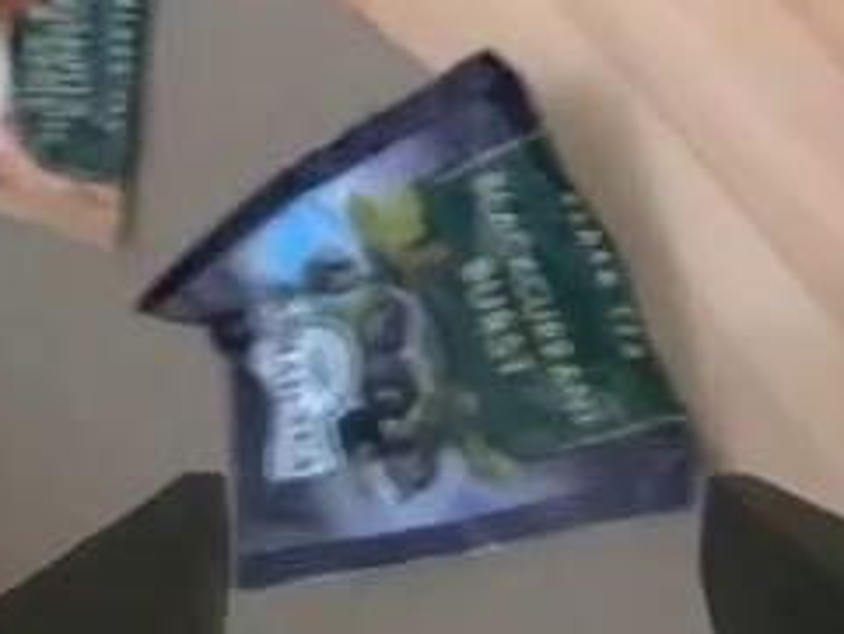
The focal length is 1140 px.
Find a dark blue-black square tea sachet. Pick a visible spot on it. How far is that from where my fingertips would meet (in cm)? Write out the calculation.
Where the fingertips would meet: at (478, 521), depth ≈ 10.9 cm
Dark blue-black square tea sachet: at (436, 331), depth ≈ 16.2 cm
Forward = object depth - fingertip depth = 16.2 - 10.9 = 5.3 cm
Right of the fingertips ≈ -0.1 cm
Down from the fingertips ≈ -1.8 cm
Straight-line distance = √(forward² + right² + down²) = √(5.3² + (-0.1)² + (-1.8)²) = 5.6 cm
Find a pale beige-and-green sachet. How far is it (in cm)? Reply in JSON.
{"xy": [19, 50], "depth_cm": 21.4}
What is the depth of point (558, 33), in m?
0.157
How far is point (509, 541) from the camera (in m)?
0.165
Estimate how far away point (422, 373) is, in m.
0.164
